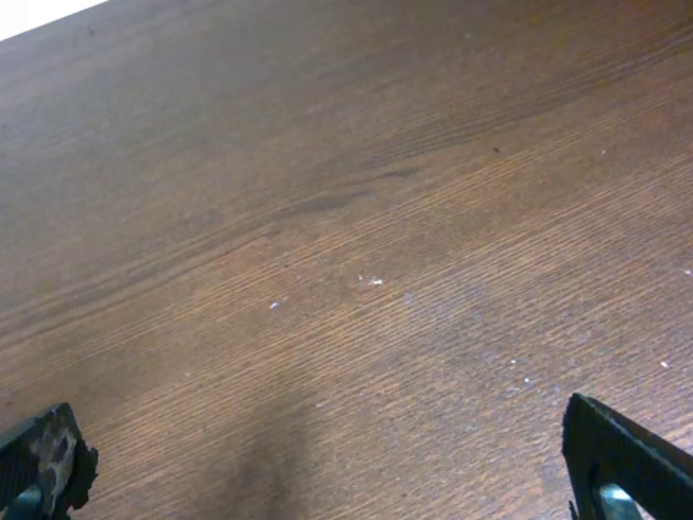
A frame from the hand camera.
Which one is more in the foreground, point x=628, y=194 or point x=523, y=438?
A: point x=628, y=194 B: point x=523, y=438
B
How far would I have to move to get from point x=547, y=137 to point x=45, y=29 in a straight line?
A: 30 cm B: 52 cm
B
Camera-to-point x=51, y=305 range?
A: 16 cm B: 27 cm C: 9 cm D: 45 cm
B
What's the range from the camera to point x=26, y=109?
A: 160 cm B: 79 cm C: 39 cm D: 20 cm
C
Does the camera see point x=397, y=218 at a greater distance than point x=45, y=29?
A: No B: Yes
A
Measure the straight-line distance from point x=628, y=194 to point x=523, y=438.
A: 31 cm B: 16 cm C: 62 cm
B
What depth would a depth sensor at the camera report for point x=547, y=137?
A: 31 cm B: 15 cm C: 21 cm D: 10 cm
A
